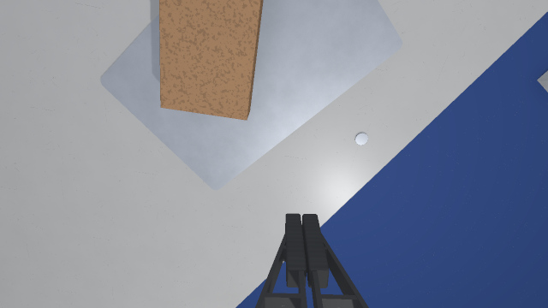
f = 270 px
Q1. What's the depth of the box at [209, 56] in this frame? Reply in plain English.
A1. It's about 334 mm away.

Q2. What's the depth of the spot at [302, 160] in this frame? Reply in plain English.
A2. It's about 445 mm away.

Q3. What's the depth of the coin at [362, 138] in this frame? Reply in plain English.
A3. It's about 427 mm away.

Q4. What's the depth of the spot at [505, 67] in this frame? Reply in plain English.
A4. It's about 1066 mm away.

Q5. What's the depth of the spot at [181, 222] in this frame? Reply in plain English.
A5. It's about 496 mm away.

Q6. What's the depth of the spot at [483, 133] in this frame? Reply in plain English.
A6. It's about 1171 mm away.

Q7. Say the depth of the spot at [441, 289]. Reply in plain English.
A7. I'd estimate 1534 mm.

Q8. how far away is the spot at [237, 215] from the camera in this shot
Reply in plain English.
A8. The camera is 489 mm from the spot at [237, 215].

